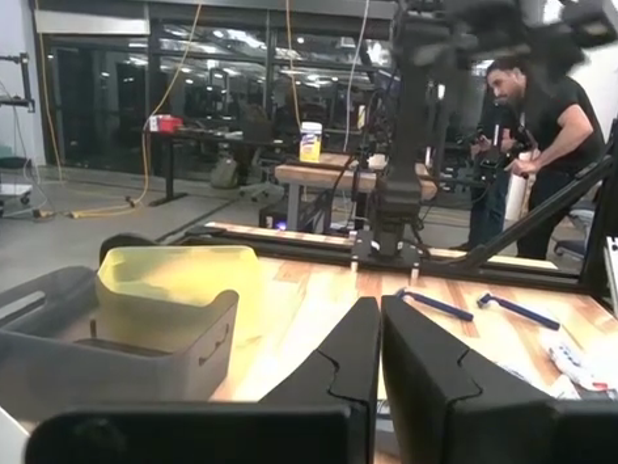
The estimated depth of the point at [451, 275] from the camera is 74.0 centimeters.
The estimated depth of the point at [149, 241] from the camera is 68.8 centimeters.
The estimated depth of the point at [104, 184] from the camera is 477.4 centimeters.
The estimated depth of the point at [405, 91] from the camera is 65.2 centimeters.
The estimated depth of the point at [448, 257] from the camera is 78.3 centimeters.
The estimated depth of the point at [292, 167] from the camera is 210.0 centimeters.
